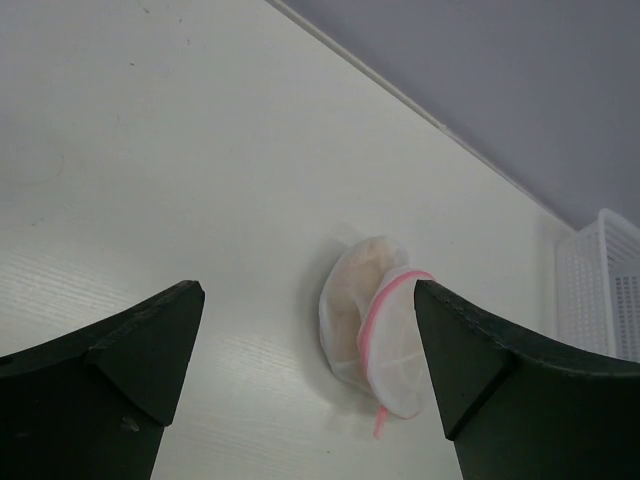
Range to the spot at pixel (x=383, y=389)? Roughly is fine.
It's 16 inches away.
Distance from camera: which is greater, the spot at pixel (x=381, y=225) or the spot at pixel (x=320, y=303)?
The spot at pixel (x=381, y=225) sits farther back.
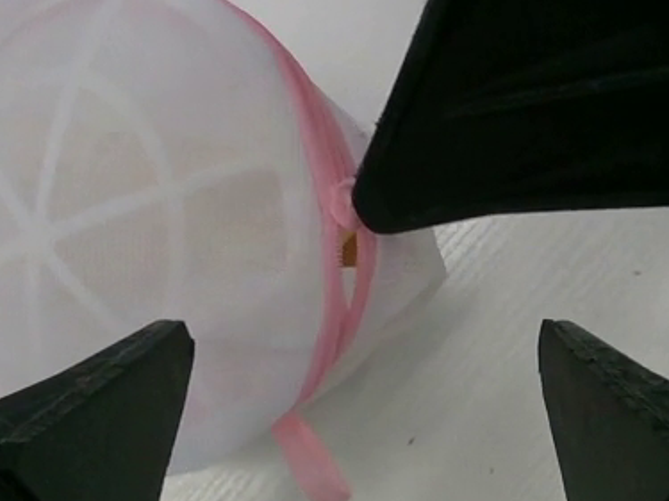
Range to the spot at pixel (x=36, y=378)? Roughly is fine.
It's 7 inches away.
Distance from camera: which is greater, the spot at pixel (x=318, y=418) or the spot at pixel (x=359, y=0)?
The spot at pixel (x=359, y=0) sits farther back.
